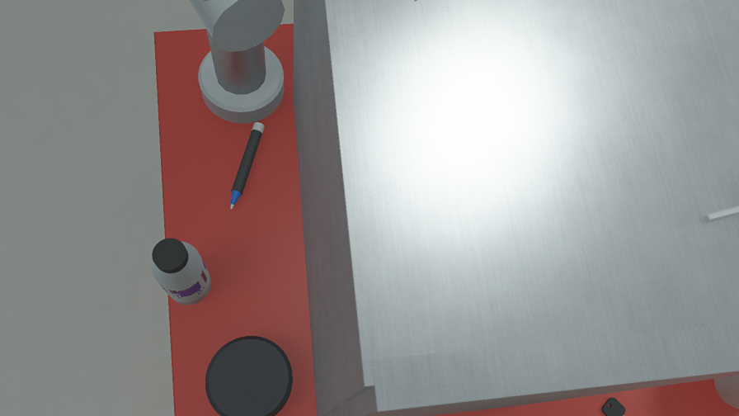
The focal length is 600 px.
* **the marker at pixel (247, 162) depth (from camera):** 0.691 m
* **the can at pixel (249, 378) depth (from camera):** 0.586 m
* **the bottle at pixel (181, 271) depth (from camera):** 0.552 m
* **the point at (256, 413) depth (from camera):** 0.575 m
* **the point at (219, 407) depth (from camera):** 0.573 m
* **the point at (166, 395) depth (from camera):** 1.438 m
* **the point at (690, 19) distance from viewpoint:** 0.288 m
